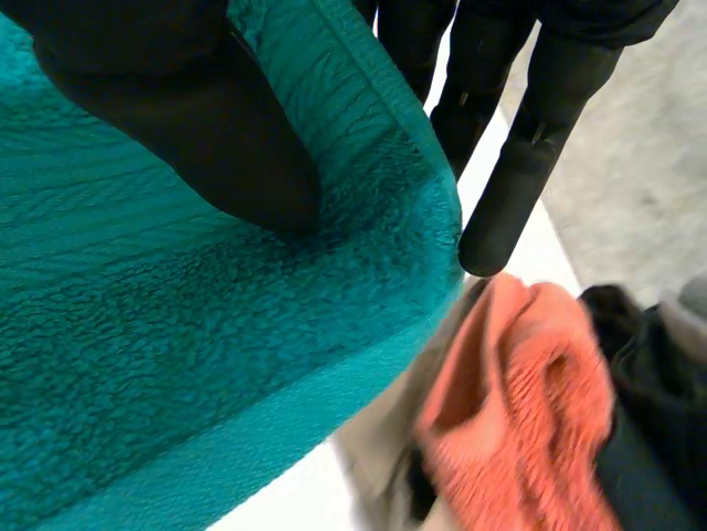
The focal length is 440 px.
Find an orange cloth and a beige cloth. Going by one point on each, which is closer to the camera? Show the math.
Orange cloth: at (514, 420), depth ≈ 15.9 cm
Beige cloth: at (373, 439), depth ≈ 19.5 cm
Compare the depths: 15.9 < 19.5
Closer to the camera: orange cloth
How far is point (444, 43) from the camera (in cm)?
48.0
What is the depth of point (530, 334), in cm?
17.6
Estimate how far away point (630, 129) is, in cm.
47.9
